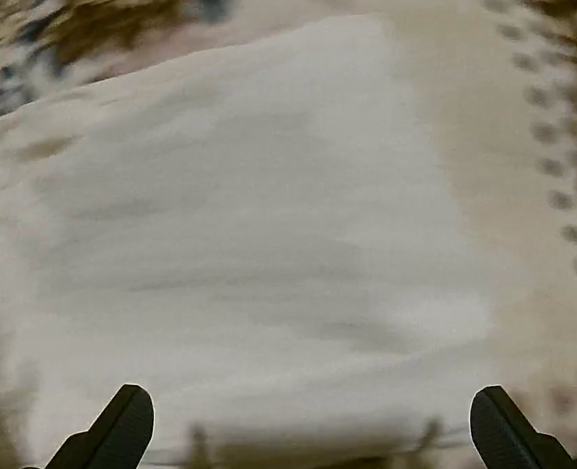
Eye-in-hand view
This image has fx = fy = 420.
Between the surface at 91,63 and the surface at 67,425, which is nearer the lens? the surface at 67,425
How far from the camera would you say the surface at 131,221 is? 209 mm
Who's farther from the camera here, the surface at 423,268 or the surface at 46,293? the surface at 46,293
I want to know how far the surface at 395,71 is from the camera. 200 mm
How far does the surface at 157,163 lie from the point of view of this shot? 211 mm
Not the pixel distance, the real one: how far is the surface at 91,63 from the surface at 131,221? 122 mm
